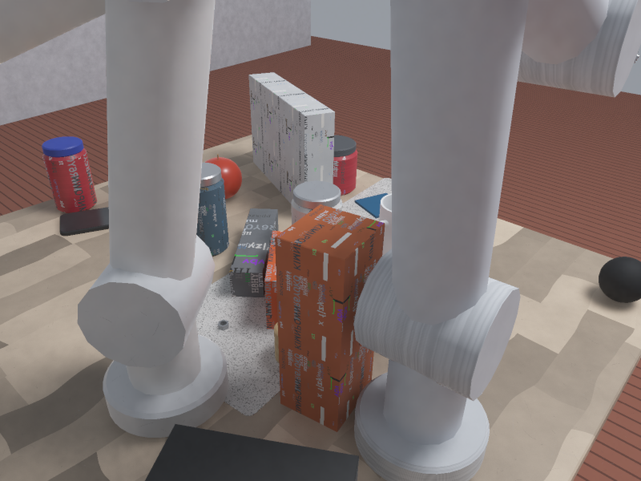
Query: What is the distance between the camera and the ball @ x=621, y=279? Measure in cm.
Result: Around 71.5 centimetres.
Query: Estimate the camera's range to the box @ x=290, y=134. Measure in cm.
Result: Around 92.3 centimetres.
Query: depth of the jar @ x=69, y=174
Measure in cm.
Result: Around 91.1 centimetres.
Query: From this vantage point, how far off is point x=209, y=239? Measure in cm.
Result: Around 81.3 centimetres.
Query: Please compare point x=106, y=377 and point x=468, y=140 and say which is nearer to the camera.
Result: Point x=468, y=140.
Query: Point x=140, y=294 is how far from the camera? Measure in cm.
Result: Around 45.8 centimetres.
